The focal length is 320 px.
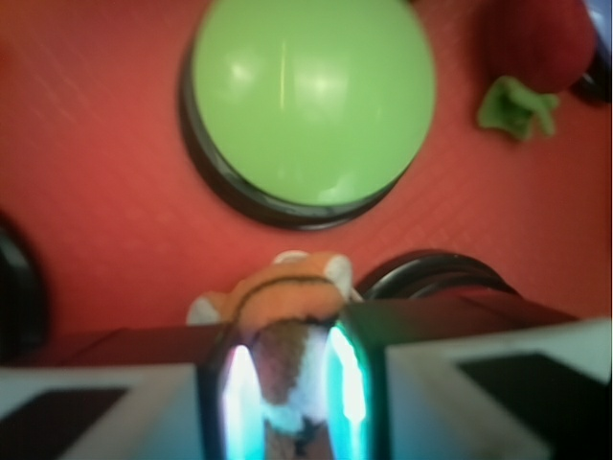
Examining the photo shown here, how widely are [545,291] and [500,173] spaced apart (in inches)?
2.56

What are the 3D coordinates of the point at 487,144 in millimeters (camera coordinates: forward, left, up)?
(134, -86, 40)

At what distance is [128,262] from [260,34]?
0.090 metres

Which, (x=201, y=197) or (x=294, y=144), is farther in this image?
(x=201, y=197)

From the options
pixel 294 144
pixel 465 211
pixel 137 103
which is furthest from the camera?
pixel 465 211

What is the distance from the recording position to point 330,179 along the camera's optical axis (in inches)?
3.57

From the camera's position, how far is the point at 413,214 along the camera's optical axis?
13.2 centimetres

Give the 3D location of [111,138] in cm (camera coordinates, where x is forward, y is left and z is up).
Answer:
(11.2, 6.6, 3.5)

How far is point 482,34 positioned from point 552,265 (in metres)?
0.114

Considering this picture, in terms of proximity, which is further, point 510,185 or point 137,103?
point 510,185

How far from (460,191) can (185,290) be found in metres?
0.122

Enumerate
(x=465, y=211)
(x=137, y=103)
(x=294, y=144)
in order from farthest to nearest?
(x=465, y=211) → (x=137, y=103) → (x=294, y=144)

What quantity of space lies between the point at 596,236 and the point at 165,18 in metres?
0.226

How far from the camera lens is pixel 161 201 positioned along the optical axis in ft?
0.385

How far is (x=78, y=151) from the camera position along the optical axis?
4.38 inches

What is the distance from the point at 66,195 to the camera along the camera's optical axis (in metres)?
0.112

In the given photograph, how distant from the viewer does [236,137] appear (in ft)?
0.282

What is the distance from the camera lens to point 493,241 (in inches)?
5.49

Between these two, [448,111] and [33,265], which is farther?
[448,111]

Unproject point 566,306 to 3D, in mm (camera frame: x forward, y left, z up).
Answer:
(151, -143, -37)

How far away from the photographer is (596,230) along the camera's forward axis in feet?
0.494

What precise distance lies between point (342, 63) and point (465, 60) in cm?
7.9

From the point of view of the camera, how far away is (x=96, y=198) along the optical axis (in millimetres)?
114
